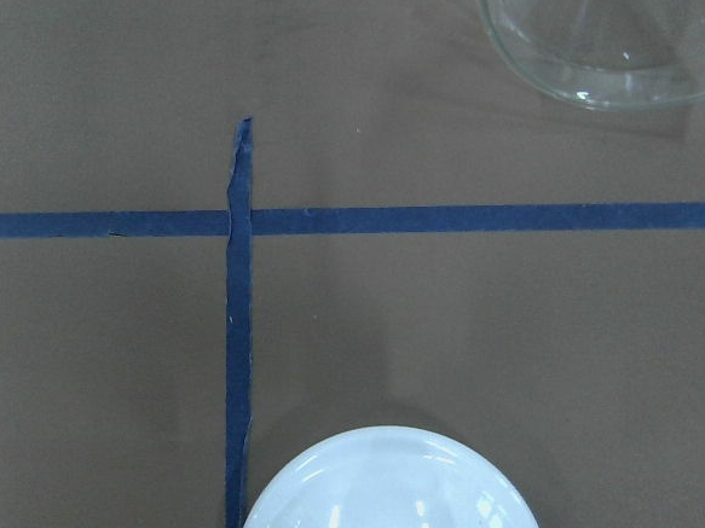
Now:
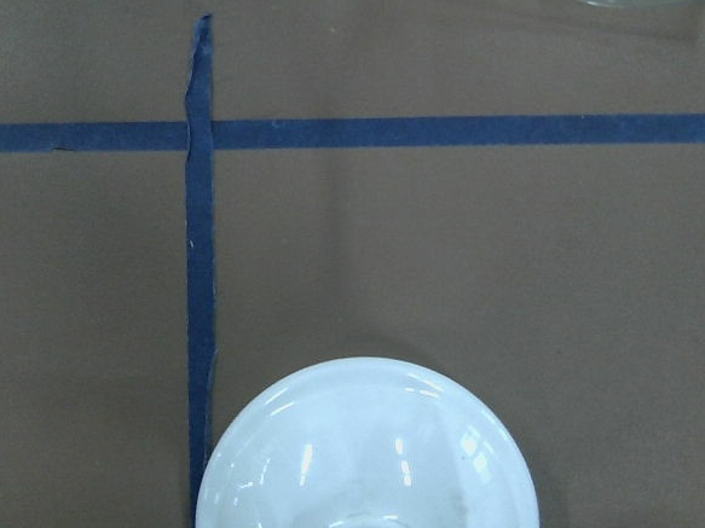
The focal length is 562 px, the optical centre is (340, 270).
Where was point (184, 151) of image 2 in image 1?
[225, 236]
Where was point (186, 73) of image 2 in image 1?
[229, 168]
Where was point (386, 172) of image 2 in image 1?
[406, 255]
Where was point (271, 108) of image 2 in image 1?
[304, 198]
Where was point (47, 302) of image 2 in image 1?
[100, 372]
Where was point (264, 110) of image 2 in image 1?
[297, 200]
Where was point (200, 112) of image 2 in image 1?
[240, 202]
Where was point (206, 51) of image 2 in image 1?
[246, 149]
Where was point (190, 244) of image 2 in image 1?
[229, 320]
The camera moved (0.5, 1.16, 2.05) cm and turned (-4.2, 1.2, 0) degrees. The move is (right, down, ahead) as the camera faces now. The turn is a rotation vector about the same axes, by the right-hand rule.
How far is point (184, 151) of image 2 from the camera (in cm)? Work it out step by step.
Match in image 1: (225, 236)
Lens distortion: small
Corrected for the turn = (225, 236) rotated by (4.2, -1.2, 0) degrees = (212, 194)
Disparity in y = 194 − 151 = 43 px
Pixels from centre = 194 − 270 = -76 px
Depth = (focal length × move down − pixels from centre × move ahead) / disparity = (562 × 1.16 − (-76) × 2.05) / 43 = (651.92 − (-155.8)) / 43 = 807.72 / 43 = 18.8 cm
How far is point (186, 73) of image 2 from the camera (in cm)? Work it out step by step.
Match in image 1: (229, 168)
Lens distortion: small
Corrected for the turn = (229, 168) rotated by (4.2, -1.2, 0) degrees = (215, 124)
Disparity in y = 124 − 73 = 51 px
Pixels from centre = 124 − 270 = -146 px
Depth = (focal length × move down − pixels from centre × move ahead) / disparity = (562 × 1.16 − (-146) × 2.05) / 51 = (651.92 − (-299.3)) / 51 = 951.22 / 51 = 18.7 cm
